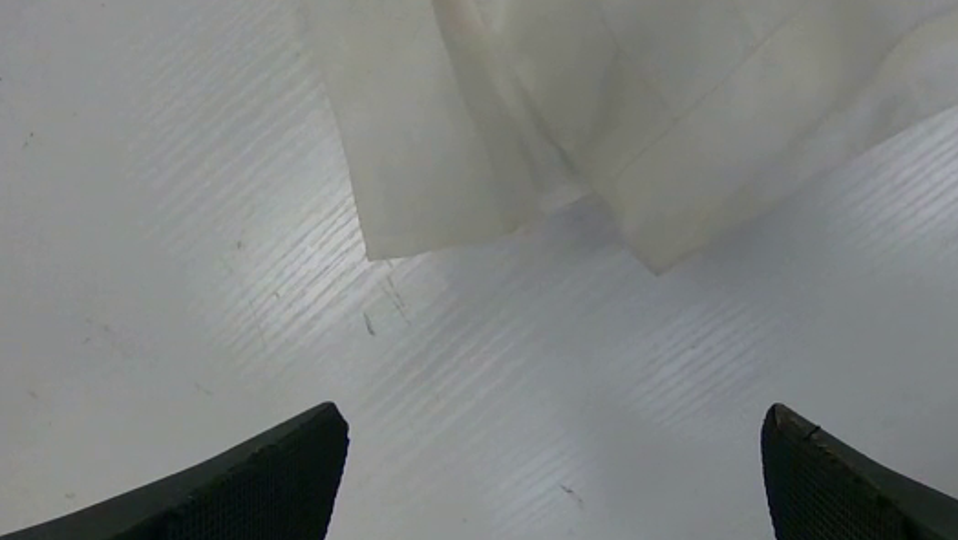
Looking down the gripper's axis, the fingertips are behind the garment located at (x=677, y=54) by 146 millimetres.
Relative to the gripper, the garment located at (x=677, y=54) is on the right.
